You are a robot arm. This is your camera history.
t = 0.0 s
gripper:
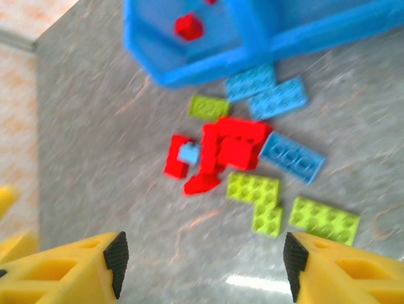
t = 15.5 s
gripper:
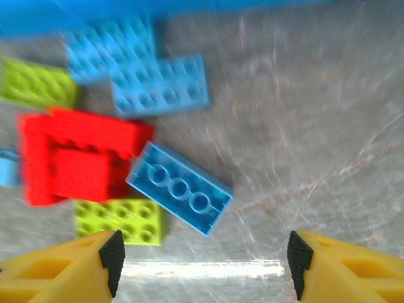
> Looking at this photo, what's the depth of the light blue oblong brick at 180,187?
About 16.3 centimeters
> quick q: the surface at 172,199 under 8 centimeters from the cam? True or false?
False
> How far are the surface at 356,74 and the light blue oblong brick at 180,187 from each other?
About 13.7 centimeters
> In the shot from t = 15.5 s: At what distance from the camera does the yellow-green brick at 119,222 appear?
About 17.1 centimeters
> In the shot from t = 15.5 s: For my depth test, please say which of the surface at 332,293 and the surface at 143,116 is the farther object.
The surface at 143,116
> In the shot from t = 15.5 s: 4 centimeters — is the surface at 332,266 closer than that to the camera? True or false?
False
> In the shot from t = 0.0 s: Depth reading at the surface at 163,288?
About 39.6 centimeters
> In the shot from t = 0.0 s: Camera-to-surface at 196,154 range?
About 33.2 centimeters
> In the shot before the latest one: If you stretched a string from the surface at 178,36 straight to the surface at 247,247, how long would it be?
About 31.7 centimeters
